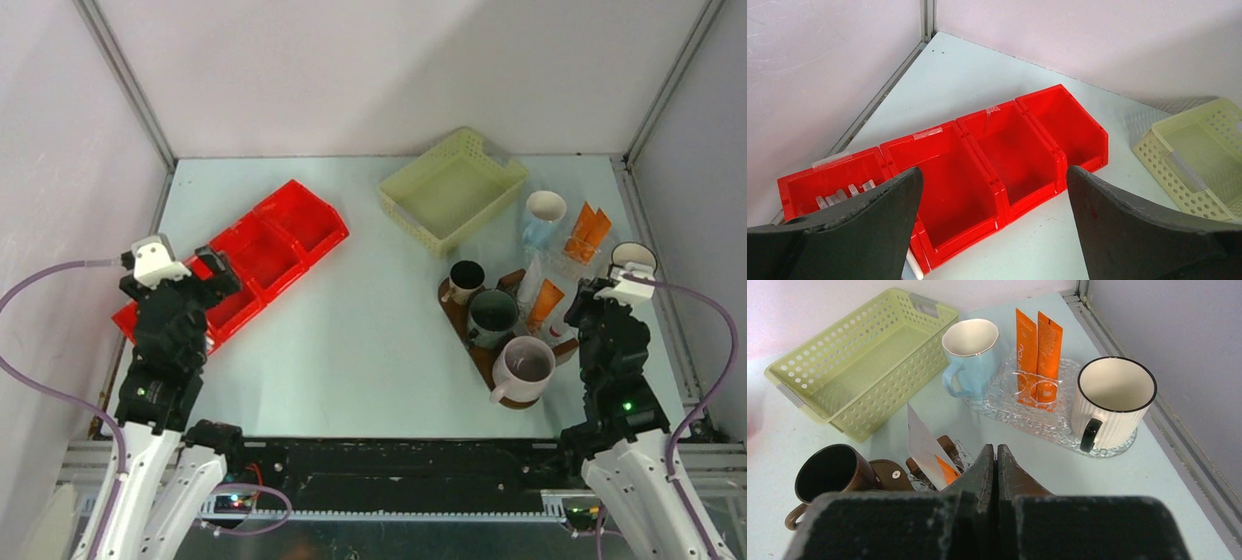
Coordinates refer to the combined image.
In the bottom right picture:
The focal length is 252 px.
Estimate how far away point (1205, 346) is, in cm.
34.1
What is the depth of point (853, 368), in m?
0.52
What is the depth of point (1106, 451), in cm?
35.0
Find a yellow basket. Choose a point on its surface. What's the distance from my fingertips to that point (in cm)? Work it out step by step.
Where the fingertips would meet: pixel (995, 450), depth ~ 14.9 cm
Yellow basket: pixel (864, 361), depth ~ 52.9 cm
Ahead = object depth - fingertip depth = 52.9 - 14.9 = 38.0 cm
Right of the fingertips ~ -27.9 cm
Down from the fingertips ~ -14.3 cm
Total distance = sqrt(ahead**2 + right**2 + down**2) = sqrt(38.0**2 + (-27.9)**2 + (-14.3)**2) = 49.3 cm
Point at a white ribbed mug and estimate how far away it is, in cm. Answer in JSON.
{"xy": [1112, 399], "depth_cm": 33.9}
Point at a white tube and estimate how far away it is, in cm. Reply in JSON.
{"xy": [921, 438], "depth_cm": 20.2}
